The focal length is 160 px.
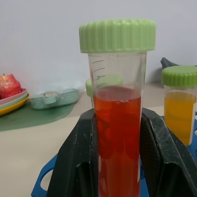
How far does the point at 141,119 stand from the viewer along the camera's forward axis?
0.083 meters

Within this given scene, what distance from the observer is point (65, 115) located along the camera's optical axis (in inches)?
14.98

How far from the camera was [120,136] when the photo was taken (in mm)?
79

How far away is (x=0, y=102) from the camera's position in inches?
15.41

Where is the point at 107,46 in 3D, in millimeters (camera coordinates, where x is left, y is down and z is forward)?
(-4, -20, 64)

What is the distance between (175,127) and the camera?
158 millimetres

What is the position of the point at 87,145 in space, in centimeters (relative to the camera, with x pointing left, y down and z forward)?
(0.4, 1.8, 6.4)

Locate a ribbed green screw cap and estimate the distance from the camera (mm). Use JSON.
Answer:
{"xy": [118, 37], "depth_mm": 62}

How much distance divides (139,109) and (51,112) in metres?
0.356

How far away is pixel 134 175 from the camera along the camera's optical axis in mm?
90

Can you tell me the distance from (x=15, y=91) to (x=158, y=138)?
49.5 centimetres

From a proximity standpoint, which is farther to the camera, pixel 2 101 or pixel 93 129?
pixel 2 101

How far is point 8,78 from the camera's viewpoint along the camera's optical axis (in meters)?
0.473

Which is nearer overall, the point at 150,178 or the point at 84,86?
the point at 150,178

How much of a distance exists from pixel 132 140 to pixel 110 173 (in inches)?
0.95

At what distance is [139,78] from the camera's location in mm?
73

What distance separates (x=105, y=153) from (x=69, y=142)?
2.6 cm
